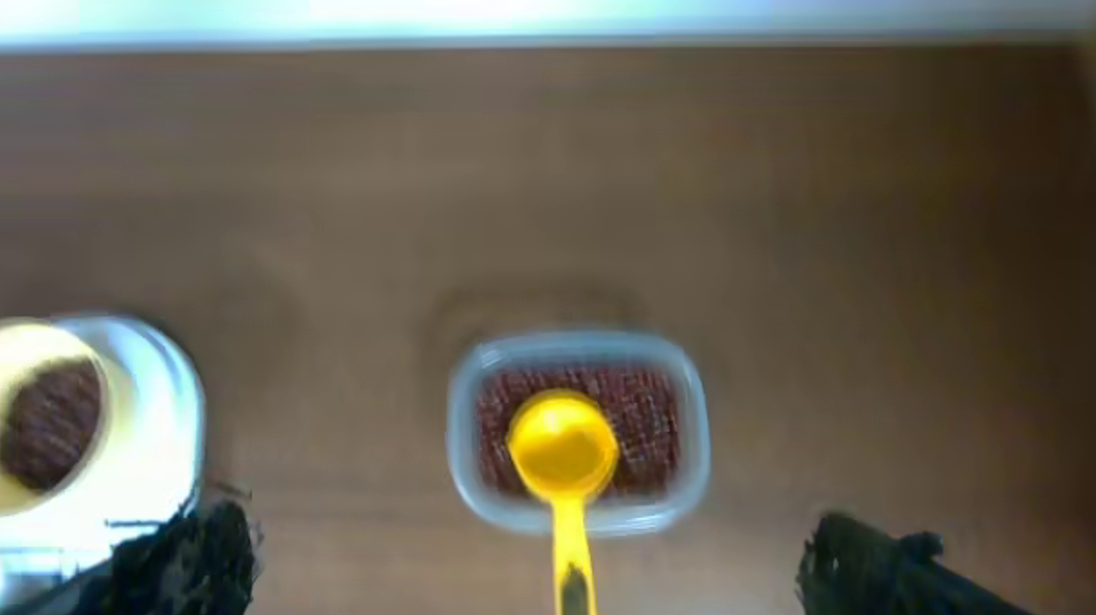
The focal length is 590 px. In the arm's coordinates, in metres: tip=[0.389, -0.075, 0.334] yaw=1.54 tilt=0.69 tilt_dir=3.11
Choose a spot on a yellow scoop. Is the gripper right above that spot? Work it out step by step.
Yellow scoop: at (562, 439)
Going straight down, the gripper lands at: (535, 493)
Error right in the picture ≈ 0.017 m
Error up in the picture ≈ 0.034 m
Picture right, in the arm's axes = (cos(yaw), sin(yaw)) = (cos(1.54), sin(1.54)) = (0.031, 1.000)
Picture up, in the arm's axes = (-sin(yaw), cos(yaw)) = (-1.000, 0.031)
Move = error right × picture right + error up × picture up = 0.017 × (0.031, 1.000) + 0.034 × (-1.000, 0.031) = (-0.033, 0.018) m
New position = tip + move = (0.389, -0.075) + (-0.033, 0.018) = (0.356, -0.057) m
Length of the move = √((-0.033)² + 0.018²) = 0.038 m
Lined up (within 0.02 m)? 0.038 ≥ 0.02, so no
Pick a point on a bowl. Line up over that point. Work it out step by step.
Bowl: at (621, 515)
Going straight down, the gripper lands at: (535, 493)
Error right in the picture ≈ 0.052 m
Error up in the picture ≈ -0.012 m
Picture right, in the arm's axes = (cos(yaw), sin(yaw)) = (cos(1.54), sin(1.54)) = (0.031, 1.000)
Picture up, in the arm's axes = (-sin(yaw), cos(yaw)) = (-1.000, 0.031)
Move = error right × picture right + error up × picture up = 0.052 × (0.031, 1.000) + (-0.012) × (-1.000, 0.031) = (0.014, 0.052) m
New position = tip + move = (0.389, -0.075) + (0.014, 0.052) = (0.403, -0.023) m
Length of the move = √(0.014² + 0.052²) = 0.054 m
Already lined up (within 0.02 m)? 0.054 ≥ 0.02, so no
